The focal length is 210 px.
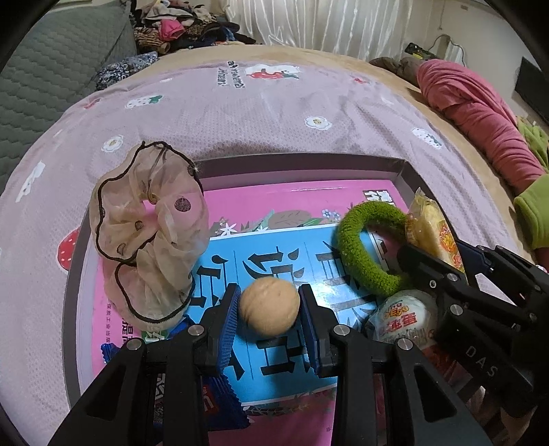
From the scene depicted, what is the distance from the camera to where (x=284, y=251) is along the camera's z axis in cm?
15.0

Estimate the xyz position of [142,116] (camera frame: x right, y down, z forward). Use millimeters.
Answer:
(-197, -182, 243)

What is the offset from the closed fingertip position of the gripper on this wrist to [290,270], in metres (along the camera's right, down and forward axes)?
(0.013, -0.011, 0.012)

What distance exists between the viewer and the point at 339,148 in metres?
0.215

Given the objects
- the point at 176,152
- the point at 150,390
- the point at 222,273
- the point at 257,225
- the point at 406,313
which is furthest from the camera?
the point at 257,225

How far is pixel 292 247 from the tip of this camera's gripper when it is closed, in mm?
37

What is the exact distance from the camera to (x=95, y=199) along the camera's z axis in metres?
0.098

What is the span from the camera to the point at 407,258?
0.400ft

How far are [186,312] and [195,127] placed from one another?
206 millimetres

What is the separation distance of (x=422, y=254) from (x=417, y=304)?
0.118 feet

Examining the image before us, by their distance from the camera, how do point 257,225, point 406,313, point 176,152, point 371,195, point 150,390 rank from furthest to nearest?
point 371,195 → point 257,225 → point 176,152 → point 406,313 → point 150,390

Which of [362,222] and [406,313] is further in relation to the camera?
[362,222]

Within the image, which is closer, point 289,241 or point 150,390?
point 150,390

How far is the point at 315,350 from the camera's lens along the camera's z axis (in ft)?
0.236

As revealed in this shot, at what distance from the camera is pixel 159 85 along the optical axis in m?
0.331

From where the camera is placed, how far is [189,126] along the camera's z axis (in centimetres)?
22.0

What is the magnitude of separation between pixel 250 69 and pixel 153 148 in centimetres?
45.3

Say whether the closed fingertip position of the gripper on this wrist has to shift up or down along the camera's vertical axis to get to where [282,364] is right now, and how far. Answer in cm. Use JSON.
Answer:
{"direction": "down", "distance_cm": 4.2}

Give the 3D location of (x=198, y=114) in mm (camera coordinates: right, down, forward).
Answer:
(-97, -162, 239)

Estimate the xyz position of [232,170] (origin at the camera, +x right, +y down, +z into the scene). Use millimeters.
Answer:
(-33, -54, 168)

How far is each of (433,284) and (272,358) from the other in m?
0.107

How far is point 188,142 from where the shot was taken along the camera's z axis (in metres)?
0.200

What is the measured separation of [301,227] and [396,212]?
8.0 cm

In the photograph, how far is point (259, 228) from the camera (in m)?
0.158

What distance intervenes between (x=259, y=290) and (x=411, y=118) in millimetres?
471

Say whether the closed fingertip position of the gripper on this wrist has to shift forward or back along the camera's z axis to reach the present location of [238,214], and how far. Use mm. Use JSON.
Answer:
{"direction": "forward", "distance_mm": 33}

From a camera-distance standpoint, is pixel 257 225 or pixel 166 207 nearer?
pixel 166 207
